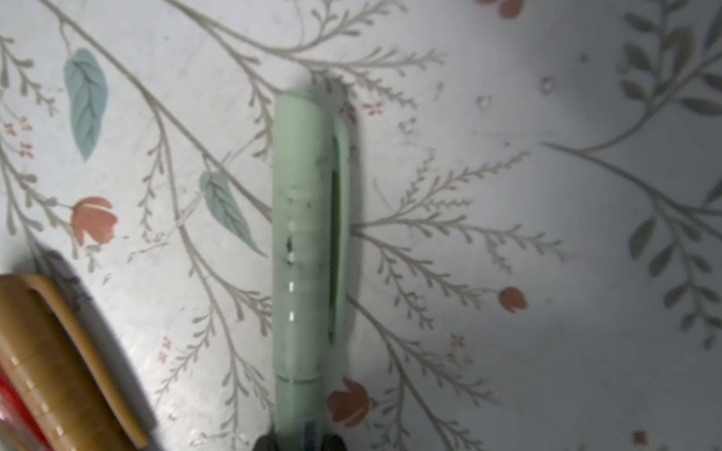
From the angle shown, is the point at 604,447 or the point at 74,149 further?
the point at 604,447

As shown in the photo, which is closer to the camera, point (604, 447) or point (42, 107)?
point (42, 107)

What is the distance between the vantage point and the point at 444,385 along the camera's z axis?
9.5 centimetres

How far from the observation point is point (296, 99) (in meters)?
0.079

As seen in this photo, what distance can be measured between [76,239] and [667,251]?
14.2 centimetres

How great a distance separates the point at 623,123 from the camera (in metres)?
0.095

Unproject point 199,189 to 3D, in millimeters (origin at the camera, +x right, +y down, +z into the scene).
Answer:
(-39, -8, 84)

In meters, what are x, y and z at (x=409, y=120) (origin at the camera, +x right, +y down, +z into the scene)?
(0.010, -0.022, 0.089)

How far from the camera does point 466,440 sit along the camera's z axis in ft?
0.316

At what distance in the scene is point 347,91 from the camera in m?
0.087

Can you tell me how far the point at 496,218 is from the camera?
93mm

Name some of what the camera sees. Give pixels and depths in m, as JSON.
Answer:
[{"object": "pale-green plastic pen", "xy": [308, 241], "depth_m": 0.080}]

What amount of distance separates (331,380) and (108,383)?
55 mm

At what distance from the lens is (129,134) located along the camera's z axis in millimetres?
81

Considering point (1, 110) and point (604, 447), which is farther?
point (604, 447)

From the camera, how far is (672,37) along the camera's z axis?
9.5 cm

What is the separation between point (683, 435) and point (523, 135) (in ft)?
0.268
